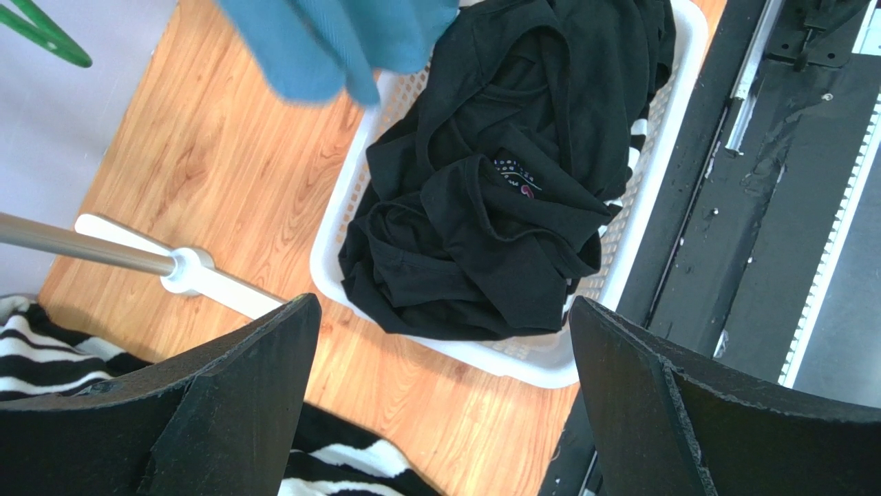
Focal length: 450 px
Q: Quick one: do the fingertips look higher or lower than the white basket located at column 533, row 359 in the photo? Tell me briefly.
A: In the photo, the fingertips appear higher than the white basket located at column 533, row 359.
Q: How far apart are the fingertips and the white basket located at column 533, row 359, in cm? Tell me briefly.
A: Approximately 23.8 cm.
